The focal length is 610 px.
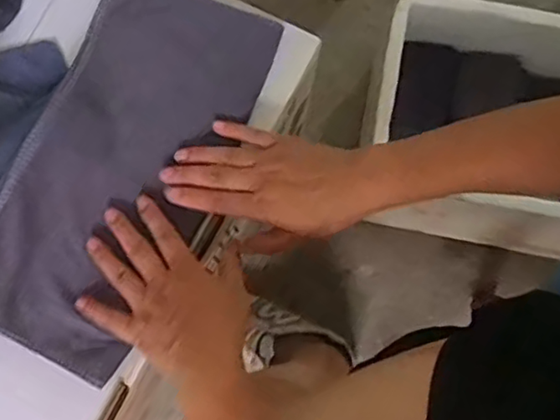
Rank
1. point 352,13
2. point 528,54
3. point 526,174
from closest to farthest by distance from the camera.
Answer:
point 526,174, point 528,54, point 352,13

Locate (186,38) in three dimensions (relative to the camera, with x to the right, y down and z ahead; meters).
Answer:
(-0.086, -0.157, 0.553)

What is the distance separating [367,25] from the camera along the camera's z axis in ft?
3.308

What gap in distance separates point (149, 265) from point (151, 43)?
20.5 cm

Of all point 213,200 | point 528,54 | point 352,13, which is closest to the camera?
point 213,200

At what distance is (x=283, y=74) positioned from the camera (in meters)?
0.568

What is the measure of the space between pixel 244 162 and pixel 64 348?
0.680 ft

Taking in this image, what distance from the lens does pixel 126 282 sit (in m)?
0.486

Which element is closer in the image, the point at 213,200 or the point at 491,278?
the point at 213,200

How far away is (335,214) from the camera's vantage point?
1.588 feet

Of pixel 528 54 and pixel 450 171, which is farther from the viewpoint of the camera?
pixel 528 54

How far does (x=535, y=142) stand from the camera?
44.4 cm

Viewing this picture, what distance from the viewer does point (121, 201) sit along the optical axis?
0.527 meters

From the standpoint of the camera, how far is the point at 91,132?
528mm

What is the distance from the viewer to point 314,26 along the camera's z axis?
1016mm

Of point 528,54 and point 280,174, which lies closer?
point 280,174

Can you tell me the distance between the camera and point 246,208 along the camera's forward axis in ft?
1.630

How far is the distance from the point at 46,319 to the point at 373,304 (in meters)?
0.517

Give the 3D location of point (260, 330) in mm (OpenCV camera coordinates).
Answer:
(-25, 155, 798)

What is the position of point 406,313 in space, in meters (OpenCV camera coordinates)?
(0.182, 0.149, 0.895)

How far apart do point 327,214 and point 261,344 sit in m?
0.348

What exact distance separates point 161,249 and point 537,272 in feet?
1.958

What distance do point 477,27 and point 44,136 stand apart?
1.833ft
